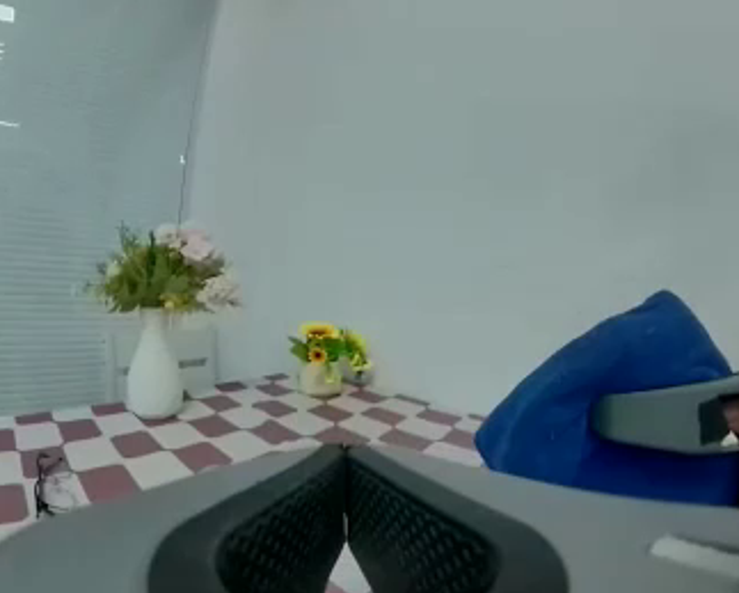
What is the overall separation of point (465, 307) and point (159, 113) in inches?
42.54

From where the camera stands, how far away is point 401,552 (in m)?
0.079

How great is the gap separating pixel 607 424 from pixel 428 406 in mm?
614

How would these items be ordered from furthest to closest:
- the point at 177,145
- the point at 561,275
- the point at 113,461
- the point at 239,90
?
the point at 239,90
the point at 177,145
the point at 561,275
the point at 113,461

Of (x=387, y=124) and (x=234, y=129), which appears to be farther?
(x=234, y=129)

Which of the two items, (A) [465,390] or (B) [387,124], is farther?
(B) [387,124]

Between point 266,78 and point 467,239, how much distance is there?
998mm

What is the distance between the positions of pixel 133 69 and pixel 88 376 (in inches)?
37.75

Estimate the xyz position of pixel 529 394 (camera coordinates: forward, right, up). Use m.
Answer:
(0.171, 0.084, -0.052)

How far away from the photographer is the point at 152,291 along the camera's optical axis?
1.649 ft

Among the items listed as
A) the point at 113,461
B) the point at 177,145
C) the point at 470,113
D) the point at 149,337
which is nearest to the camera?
the point at 113,461

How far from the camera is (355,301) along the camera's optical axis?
88.1cm

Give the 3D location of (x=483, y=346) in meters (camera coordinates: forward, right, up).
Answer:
(0.692, 0.235, -0.104)

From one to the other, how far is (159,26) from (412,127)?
94.0cm

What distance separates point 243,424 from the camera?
570 millimetres

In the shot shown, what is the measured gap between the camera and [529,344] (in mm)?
636

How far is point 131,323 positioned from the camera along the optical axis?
2.993 feet

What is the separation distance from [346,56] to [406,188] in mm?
498

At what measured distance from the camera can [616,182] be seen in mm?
529

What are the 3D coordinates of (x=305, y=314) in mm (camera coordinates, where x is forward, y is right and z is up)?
(988, -186, -54)

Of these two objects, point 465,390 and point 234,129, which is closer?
point 465,390

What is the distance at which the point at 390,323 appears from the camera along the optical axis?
0.824 metres

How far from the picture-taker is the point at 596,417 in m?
0.162
